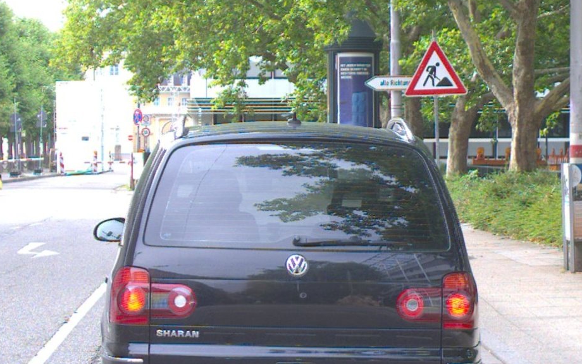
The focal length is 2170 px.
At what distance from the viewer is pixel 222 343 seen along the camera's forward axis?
9112mm

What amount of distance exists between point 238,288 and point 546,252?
20.7m

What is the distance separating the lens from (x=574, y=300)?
2148 cm

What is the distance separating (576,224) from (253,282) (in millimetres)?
21530

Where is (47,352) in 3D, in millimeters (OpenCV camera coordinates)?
(-1897, 1321, 16874)

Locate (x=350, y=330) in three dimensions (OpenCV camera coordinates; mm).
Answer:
(251, 618, 9096)

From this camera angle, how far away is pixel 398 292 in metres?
9.10

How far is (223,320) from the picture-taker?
29.9 ft

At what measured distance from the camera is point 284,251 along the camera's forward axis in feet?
29.9

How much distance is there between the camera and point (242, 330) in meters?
9.14

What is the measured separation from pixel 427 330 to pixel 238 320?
2.61 feet

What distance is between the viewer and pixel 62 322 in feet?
63.8

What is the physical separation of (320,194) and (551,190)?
27.0 m

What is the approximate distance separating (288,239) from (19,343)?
856 cm

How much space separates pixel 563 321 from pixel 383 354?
1074 cm

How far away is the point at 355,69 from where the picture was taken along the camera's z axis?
6035cm

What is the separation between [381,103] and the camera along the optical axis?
60.3 meters

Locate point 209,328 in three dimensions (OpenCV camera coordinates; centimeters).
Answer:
(-34, 61, 911)
